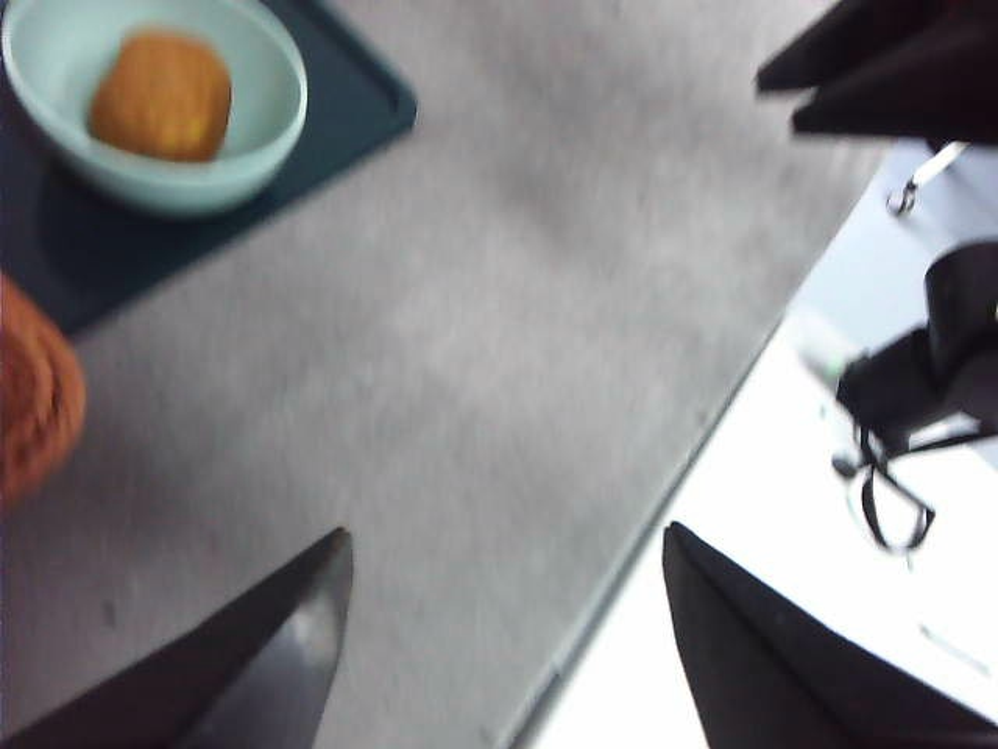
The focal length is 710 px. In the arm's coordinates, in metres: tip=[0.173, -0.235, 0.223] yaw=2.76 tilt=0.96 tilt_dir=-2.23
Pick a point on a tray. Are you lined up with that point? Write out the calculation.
Tray: pixel (337, 100)
Spot straight below the gripper: (333, 701)
Offset right in the image ≈ -0.042 m
Offset up in the image ≈ 0.318 m
Image right, in the arm's axes = (cos(yaw), sin(yaw)) = (cos(2.76), sin(2.76)) = (-0.928, 0.372)
Image up, in the arm's axes = (-sin(yaw), cos(yaw)) = (-0.372, -0.928)
Move = offset right × image right + offset up × image up = -0.042 × (-0.928, 0.372) + 0.318 × (-0.372, -0.928) = (-0.079, -0.311) m
Target = tip + move = (0.173, -0.235) + (-0.079, -0.311) = (0.094, -0.546) m
Length of the move = √((-0.079)² + (-0.311)²) = 0.321 m
Lined up (within 0.02 m)? 0.321 ≥ 0.02, so no
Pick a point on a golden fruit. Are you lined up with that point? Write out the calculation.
Golden fruit: pixel (162, 97)
Spot straight below the gripper: (333, 701)
Offset right in the image ≈ -0.115 m
Offset up in the image ≈ 0.233 m
Image right, in the arm's axes = (cos(yaw), sin(yaw)) = (cos(2.76), sin(2.76)) = (-0.928, 0.372)
Image up, in the arm's axes = (-sin(yaw), cos(yaw)) = (-0.372, -0.928)
Move = offset right × image right + offset up × image up = -0.115 × (-0.928, 0.372) + 0.233 × (-0.372, -0.928) = (0.020, -0.259) m
Target = tip + move = (0.173, -0.235) + (0.020, -0.259) = (0.193, -0.494) m
Length of the move = √(0.020² + (-0.259)²) = 0.260 m
Lined up (within 0.02 m)? 0.260 ≥ 0.02, so no
